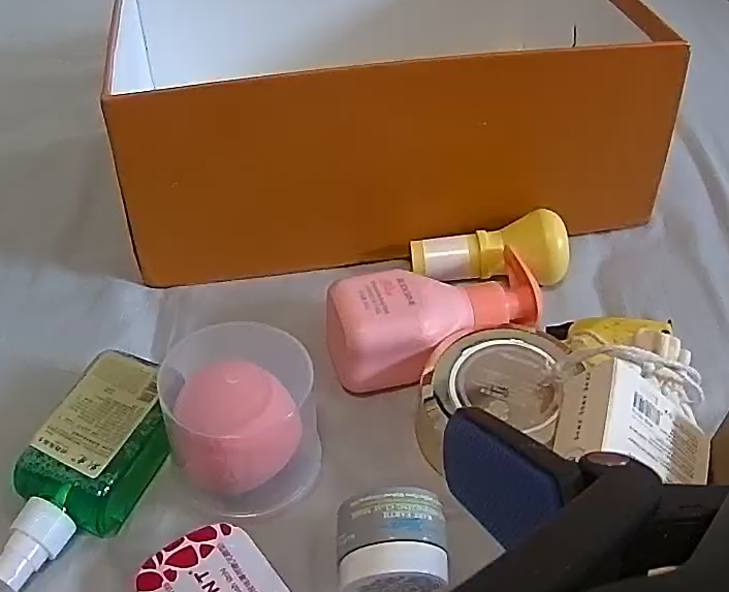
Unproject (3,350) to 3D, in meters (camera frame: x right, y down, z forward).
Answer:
(-0.180, 0.029, 0.360)

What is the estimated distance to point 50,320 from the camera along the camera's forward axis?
37.8 cm

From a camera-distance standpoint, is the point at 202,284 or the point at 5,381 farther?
the point at 202,284

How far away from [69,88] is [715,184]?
47.8 cm

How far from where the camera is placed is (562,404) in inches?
12.59

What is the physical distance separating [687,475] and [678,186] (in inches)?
9.32

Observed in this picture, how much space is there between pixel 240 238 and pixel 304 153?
58mm

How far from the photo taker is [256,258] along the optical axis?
0.395 meters

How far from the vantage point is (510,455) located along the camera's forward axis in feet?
0.419

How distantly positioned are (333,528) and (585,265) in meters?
0.206

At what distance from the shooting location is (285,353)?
1.090 ft

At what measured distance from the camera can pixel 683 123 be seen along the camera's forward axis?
534 millimetres

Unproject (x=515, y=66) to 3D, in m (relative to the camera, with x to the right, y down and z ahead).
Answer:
(0.073, -0.104, 0.346)

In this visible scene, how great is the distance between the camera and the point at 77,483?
0.292 meters

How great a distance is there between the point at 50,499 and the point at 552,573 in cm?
26.8

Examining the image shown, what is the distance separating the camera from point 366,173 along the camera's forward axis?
14.64 inches

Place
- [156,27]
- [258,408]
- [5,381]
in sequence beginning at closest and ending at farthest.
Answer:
[258,408] → [5,381] → [156,27]

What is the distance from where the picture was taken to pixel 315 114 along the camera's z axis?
0.344m

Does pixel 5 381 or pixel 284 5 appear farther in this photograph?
pixel 284 5

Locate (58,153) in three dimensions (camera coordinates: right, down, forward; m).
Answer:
(-0.204, -0.096, 0.487)

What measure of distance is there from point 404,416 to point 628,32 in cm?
25.6

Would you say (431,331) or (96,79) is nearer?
(431,331)

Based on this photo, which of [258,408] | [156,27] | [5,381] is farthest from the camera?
[156,27]
